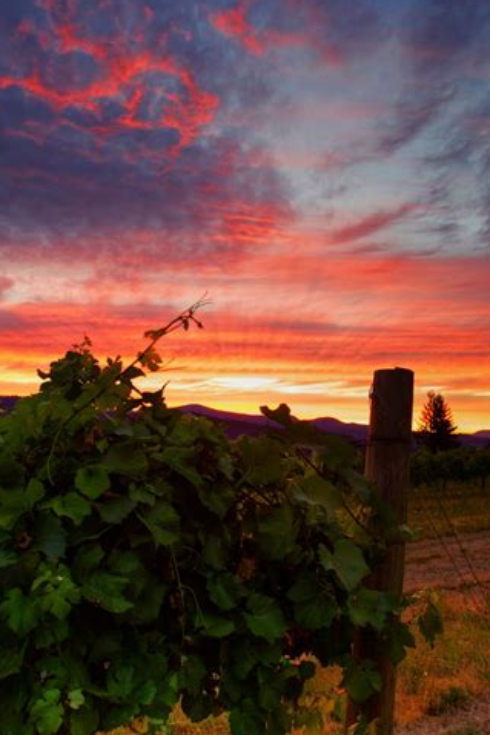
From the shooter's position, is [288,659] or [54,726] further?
[288,659]

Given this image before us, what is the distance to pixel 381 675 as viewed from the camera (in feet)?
9.55

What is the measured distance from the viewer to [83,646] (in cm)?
213

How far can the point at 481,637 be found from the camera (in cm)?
766

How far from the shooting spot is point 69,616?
7.13 feet

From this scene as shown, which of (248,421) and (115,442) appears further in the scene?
(248,421)

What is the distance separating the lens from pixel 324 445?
267 cm

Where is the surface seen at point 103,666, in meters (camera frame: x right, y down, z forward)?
(-0.50, 1.07, 2.32)

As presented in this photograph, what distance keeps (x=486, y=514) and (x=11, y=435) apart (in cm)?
2311

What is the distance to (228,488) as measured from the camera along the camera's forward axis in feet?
7.95

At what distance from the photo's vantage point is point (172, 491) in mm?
2287

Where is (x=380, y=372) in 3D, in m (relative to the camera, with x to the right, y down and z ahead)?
(0.63, 0.03, 3.04)

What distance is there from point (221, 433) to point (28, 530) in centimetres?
79

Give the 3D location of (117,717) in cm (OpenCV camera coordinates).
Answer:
(-42, 116, 214)

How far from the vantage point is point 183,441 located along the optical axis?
2347 mm

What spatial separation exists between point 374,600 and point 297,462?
65cm

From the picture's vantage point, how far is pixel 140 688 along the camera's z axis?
2.18 m

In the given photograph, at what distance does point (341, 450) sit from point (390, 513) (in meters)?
0.44

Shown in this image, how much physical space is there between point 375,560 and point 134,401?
4.33 ft

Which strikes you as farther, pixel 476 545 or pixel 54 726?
pixel 476 545

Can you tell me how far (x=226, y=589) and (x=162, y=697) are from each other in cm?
41

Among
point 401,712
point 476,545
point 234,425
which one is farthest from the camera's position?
point 476,545

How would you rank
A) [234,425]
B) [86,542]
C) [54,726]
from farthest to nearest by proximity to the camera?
[234,425] → [86,542] → [54,726]
